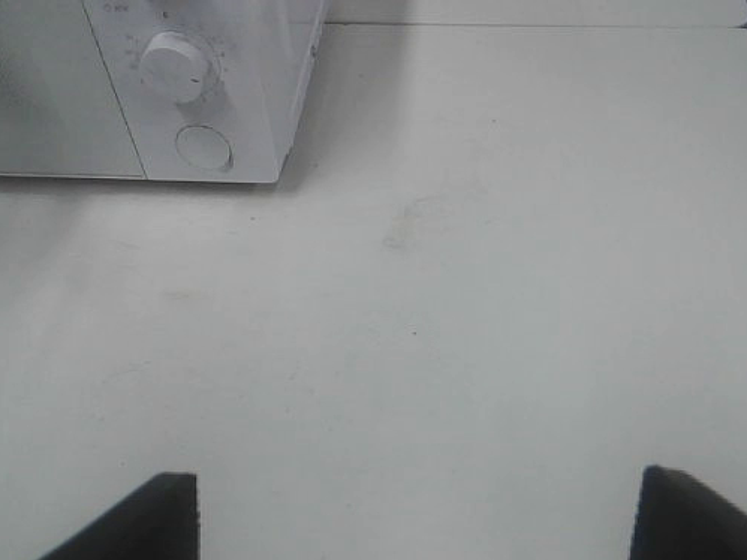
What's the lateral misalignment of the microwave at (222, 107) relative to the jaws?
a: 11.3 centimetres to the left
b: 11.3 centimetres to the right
a: 11.3 centimetres to the left
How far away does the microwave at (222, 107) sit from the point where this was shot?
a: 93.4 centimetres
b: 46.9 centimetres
b: 46.9 centimetres
